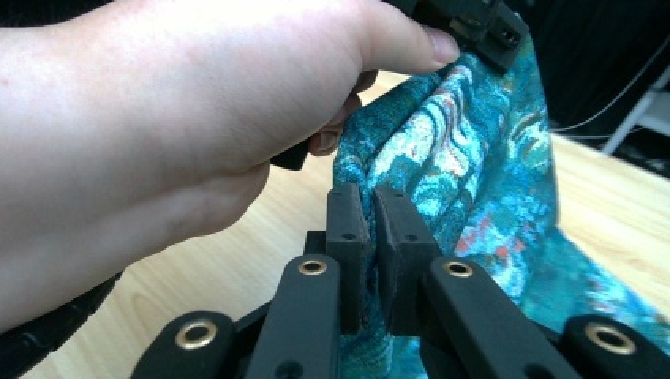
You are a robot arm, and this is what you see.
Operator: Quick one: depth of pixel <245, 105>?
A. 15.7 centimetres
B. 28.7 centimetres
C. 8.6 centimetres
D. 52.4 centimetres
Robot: C. 8.6 centimetres
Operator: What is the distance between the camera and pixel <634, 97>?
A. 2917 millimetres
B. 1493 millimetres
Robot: B. 1493 millimetres
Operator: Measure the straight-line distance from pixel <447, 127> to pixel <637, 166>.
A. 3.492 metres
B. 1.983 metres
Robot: B. 1.983 metres
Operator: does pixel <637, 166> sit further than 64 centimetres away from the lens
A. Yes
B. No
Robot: A. Yes
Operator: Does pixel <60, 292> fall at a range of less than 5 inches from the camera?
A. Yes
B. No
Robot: A. Yes
